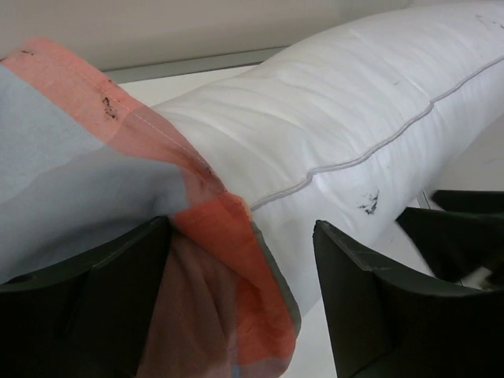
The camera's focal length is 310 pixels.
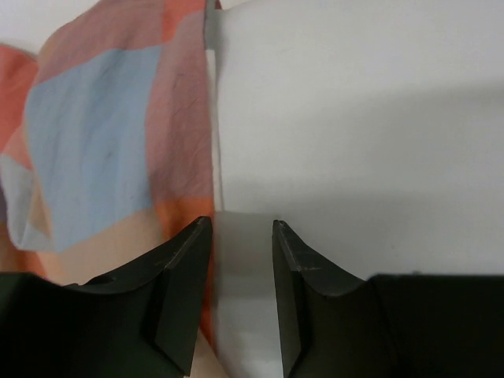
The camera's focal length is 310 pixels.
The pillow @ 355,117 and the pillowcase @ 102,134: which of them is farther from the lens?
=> the pillowcase
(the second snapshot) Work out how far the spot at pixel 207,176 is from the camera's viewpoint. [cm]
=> 15.5 centimeters
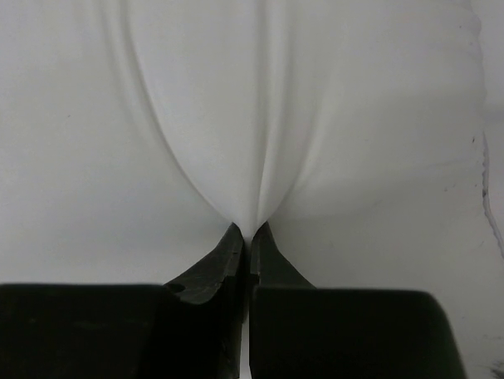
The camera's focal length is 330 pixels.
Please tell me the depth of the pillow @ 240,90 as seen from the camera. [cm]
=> 16.6 centimeters
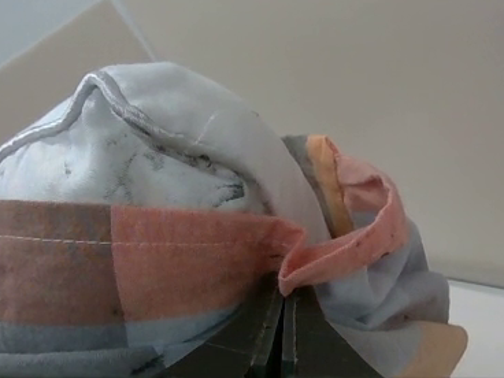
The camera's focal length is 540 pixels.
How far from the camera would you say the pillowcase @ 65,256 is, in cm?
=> 13.9 centimeters
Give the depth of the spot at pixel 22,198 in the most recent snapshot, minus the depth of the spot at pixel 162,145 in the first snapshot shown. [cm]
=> 2.5 centimeters
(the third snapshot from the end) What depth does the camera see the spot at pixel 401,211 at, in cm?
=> 13.9 centimeters
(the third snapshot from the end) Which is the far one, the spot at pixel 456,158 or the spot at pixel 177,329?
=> the spot at pixel 456,158
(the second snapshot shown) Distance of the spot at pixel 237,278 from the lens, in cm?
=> 15.6 centimeters
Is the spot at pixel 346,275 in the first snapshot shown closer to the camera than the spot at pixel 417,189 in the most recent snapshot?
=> yes
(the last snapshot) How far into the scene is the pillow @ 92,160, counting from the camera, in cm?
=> 14.5 centimeters
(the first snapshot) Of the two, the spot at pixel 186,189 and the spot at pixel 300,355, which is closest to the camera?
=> the spot at pixel 186,189
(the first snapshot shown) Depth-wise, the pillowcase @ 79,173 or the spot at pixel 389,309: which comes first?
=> the spot at pixel 389,309
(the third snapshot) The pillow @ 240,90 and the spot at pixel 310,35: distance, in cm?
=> 4.8 centimeters
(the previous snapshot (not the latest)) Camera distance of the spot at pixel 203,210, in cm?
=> 17.2 centimeters
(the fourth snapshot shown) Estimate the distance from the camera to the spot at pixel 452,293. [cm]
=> 77.3 centimeters
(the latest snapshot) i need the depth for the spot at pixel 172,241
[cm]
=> 13.4 centimeters
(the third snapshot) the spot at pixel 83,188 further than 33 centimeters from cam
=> no
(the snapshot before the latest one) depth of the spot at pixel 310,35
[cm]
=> 17.0 centimeters
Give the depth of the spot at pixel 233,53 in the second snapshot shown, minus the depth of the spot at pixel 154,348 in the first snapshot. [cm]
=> 3.0 centimeters
